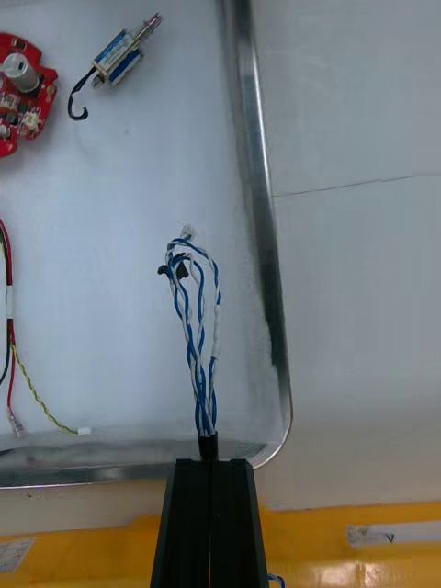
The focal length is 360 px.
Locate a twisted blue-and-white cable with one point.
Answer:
(204,386)

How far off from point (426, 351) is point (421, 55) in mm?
193

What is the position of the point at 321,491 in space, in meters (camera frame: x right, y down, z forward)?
(0.077, 0.140, 0.255)

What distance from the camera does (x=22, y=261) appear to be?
251 millimetres

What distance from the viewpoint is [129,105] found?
0.240 m

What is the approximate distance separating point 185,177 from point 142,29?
95 mm

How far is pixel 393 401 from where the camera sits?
0.247m

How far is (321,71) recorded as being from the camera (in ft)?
0.769

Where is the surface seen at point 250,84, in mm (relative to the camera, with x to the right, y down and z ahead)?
(25, -137, 237)

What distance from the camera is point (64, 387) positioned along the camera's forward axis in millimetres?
253

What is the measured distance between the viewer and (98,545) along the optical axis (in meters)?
0.246

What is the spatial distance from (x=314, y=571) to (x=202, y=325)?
0.497ft

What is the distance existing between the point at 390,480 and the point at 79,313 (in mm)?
245

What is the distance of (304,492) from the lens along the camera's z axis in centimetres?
25.5

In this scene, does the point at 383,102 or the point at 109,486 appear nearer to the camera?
the point at 383,102

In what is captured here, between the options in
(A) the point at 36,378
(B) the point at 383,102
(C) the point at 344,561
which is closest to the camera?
(C) the point at 344,561

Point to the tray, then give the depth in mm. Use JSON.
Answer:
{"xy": [260, 266], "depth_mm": 239}

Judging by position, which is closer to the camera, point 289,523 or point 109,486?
point 289,523

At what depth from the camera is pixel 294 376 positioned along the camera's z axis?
0.823 feet
